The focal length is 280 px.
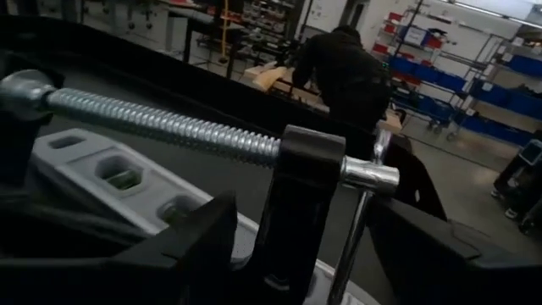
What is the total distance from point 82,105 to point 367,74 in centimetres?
149.1

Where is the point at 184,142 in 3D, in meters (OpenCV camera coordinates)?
(-0.029, -0.004, 0.091)

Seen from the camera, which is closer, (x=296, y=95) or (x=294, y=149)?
(x=294, y=149)

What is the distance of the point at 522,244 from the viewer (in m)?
2.332

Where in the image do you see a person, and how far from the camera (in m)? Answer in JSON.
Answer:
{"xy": [347, 69], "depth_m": 1.473}

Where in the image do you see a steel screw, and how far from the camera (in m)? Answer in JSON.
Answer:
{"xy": [169, 127], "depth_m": 0.092}

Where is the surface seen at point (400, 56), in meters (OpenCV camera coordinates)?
(1.732, -1.325, 3.724)

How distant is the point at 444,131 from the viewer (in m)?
3.809

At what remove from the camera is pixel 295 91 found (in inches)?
76.92

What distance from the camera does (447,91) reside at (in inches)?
144.66

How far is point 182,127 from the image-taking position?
0.304 ft

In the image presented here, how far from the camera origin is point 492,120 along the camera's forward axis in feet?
11.893

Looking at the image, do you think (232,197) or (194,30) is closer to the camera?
(232,197)

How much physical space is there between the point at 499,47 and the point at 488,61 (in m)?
0.199

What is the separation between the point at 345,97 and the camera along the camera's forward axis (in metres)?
1.455

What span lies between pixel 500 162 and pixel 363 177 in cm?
475.9

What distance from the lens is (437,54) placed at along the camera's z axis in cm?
368.3

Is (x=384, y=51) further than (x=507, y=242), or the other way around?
(x=384, y=51)

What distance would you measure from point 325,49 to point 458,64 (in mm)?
3057
